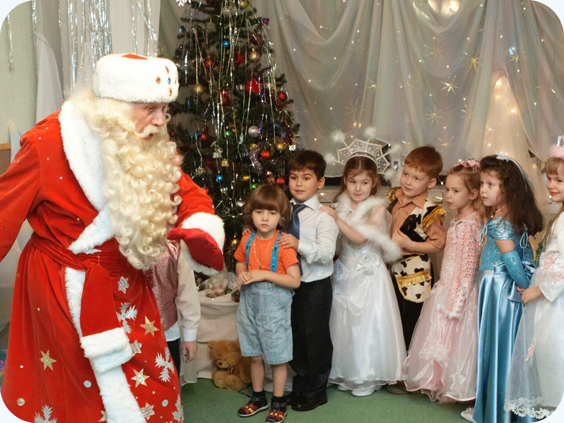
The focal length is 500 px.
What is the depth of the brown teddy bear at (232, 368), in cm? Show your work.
Endpoints: (229, 340), (229, 389)
Actual span ≈ 33.9 cm
Span in pixels = 389 − 340 = 49 px
Distance from the camera = focal length × actual span / span in pixels = 500 × 33.9 / 49 = 345.9 cm
